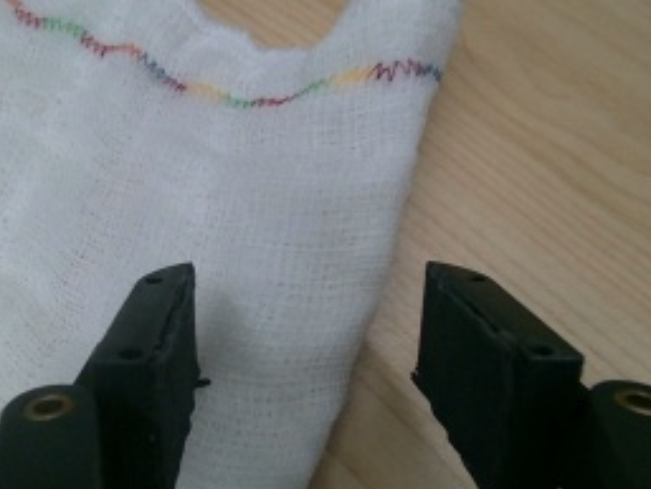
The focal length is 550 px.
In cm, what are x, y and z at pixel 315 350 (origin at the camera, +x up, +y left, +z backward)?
(-2.2, 0.2, -11.4)

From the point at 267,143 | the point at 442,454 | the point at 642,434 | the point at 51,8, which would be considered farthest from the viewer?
the point at 51,8

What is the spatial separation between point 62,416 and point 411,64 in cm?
10.9

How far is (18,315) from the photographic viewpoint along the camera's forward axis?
4.47 inches

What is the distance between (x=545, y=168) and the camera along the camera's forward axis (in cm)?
15.0

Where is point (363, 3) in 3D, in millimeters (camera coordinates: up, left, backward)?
(61, -9, -144)

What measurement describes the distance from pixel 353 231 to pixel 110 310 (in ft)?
0.18

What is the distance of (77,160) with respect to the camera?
0.437 feet

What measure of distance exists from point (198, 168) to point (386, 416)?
7.3cm

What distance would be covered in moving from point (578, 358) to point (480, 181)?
0.08m

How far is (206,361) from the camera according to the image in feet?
0.34

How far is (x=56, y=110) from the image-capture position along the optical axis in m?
0.14

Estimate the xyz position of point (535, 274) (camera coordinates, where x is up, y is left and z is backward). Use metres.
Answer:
(-0.007, -0.049, -0.136)

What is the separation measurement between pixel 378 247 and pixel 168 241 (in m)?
0.05

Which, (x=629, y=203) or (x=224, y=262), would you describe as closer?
(x=224, y=262)

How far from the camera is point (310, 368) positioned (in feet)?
0.37

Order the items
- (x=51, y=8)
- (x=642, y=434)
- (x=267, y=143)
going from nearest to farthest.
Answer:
(x=642, y=434) → (x=267, y=143) → (x=51, y=8)

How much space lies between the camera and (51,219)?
0.411 feet

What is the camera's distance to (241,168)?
13.5 centimetres

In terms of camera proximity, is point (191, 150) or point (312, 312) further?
point (191, 150)

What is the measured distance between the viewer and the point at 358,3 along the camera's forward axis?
0.15 meters

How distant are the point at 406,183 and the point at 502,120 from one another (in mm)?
44
